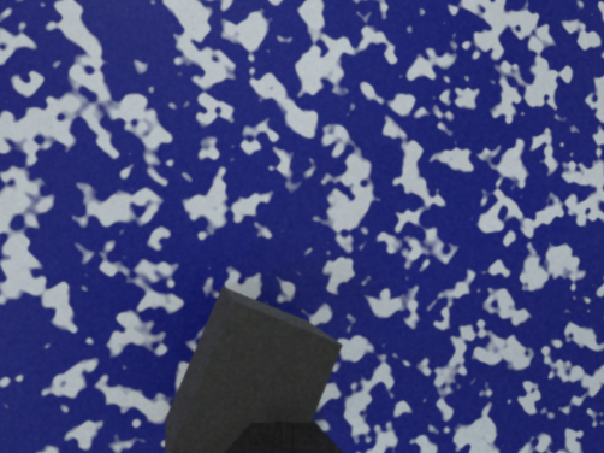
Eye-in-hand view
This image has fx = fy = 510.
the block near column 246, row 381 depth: 12.2 cm
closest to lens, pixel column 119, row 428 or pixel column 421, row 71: pixel column 119, row 428
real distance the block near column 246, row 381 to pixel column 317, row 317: 4.4 cm
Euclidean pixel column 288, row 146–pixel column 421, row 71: 5.3 cm
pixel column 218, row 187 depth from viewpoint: 15.5 cm
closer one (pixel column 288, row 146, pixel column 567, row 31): pixel column 288, row 146
